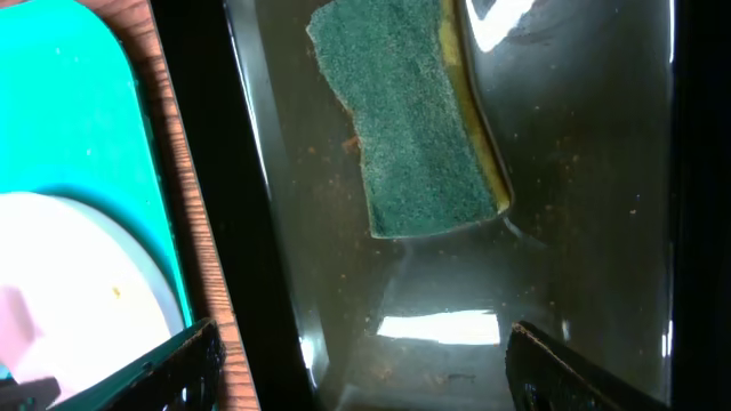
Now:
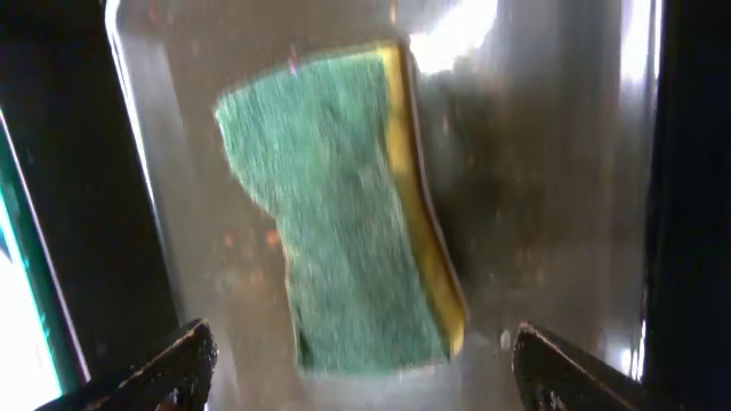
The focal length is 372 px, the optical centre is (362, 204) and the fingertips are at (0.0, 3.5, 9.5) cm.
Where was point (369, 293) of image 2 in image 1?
[429, 160]
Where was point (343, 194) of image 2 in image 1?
[407, 79]
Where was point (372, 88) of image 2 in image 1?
out of view
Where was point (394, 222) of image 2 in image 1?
[447, 104]
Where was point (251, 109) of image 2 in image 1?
[335, 18]
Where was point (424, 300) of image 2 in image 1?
[474, 166]
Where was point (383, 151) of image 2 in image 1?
[437, 42]
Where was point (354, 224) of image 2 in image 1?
[416, 104]
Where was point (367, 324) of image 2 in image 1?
[428, 188]
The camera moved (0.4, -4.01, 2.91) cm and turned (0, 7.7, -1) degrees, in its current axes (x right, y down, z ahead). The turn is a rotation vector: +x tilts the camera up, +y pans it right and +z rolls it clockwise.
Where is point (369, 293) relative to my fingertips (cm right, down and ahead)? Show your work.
Same point in image 1: (429, 160)
Lens distortion: small
Corrected for the turn = (429, 160) rotated by (0, -7.7, 1) degrees = (379, 161)
Parallax in y = 161 - 293 = -132 px
Pixels from centre = 161 - 204 = -43 px
Depth = (focal length × move down - pixels from centre × move ahead) / parallax = (372 × (-4.01) - (-43) × 2.91) / (-132) = (-1491.72 - (-125.13)) / (-132) = -1366.59 / (-132) = 10.4 cm
Right of the camera = (x - centre x) × depth / focal length = (369 - 362) × 10.4 / 372 = 0.2 cm
Down from the camera = (y - centre y) × depth / focal length = (293 - 204) × 10.4 / 372 = 2.5 cm
Offset = (right, down, depth) - fingertips = (0.2, 2.5, 10.4) - (0.0, 3.5, 9.5) = (0.2, -1.0, 0.9) cm
Between the fingers? maybe
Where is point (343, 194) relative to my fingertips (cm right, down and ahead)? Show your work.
Same point in image 1: (407, 79)
Lens distortion: small
Corrected for the turn = (407, 79) rotated by (0, -7.7, 1) degrees = (359, 80)
Parallax in y = 80 - 194 = -114 px
Pixels from centre = 80 - 204 = -124 px
Depth = (focal length × move down - pixels from centre × move ahead) / parallax = (372 × (-4.01) - (-124) × 2.91) / (-114) = (-1491.72 - (-360.84)) / (-114) = -1130.88 / (-114) = 9.9 cm
Right of the camera = (x - centre x) × depth / focal length = (343 - 362) × 9.9 / 372 = -0.5 cm
Down from the camera = (y - centre y) × depth / focal length = (194 - 204) × 9.9 / 372 = -0.3 cm
Offset = (right, down, depth) - fingertips = (-0.5, -0.3, 9.9) - (0.0, 3.5, 9.5) = (-0.5, -3.8, 0.4) cm
Between the fingers? no
